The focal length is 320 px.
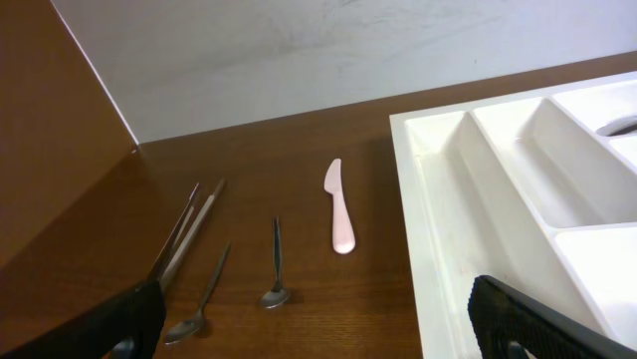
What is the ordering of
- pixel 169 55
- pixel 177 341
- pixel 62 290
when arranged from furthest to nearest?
pixel 169 55 > pixel 62 290 > pixel 177 341

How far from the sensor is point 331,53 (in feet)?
1.776

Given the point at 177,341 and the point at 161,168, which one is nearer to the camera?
the point at 177,341

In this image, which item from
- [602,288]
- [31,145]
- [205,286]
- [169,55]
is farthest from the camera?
[169,55]

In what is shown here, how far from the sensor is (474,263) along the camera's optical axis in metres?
0.267

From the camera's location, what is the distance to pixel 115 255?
1.312ft

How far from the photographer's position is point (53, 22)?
0.559m

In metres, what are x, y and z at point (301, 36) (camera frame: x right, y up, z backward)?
(-0.031, 0.237, -0.532)

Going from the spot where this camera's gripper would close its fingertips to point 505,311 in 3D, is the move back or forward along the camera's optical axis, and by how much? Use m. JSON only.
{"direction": "back", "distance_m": 0.017}

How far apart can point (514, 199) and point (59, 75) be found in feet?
2.309

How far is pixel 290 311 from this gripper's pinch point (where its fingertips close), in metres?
0.197

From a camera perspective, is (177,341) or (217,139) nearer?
(177,341)

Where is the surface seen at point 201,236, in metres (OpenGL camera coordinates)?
(-0.141, -0.067, -0.385)

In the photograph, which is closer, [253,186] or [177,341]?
[177,341]

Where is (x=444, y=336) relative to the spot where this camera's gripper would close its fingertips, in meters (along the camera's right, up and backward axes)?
(0.068, -0.050, -0.077)

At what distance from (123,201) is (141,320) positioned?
499 millimetres

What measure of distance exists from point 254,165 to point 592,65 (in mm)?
543

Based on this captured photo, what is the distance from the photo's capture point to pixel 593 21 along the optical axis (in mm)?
484

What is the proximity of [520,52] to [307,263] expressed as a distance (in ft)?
1.599

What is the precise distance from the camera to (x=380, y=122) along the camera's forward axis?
50.7 centimetres

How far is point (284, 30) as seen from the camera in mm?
529

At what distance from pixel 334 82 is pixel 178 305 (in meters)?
0.424

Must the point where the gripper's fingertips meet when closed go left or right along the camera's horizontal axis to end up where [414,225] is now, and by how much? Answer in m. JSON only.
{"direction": "right", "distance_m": 0.072}

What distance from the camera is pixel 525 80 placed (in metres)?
0.506

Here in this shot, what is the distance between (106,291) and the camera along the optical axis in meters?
0.350

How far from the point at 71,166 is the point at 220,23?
0.355 m

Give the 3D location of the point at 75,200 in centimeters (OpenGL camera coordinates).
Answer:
(-42.0, -3.5, -55.0)
